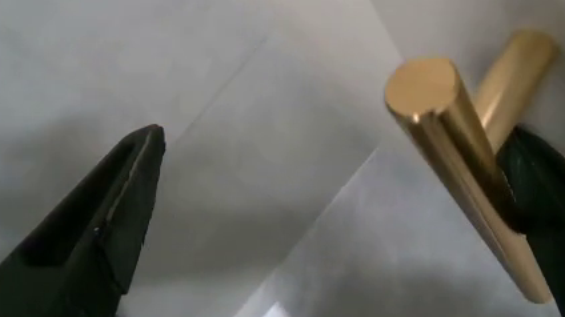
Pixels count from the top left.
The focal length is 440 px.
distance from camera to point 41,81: 496 mm
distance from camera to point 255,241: 818 mm
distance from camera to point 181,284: 778 mm
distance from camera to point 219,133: 651 mm
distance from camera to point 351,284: 799 mm
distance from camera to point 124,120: 566 mm
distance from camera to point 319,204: 855 mm
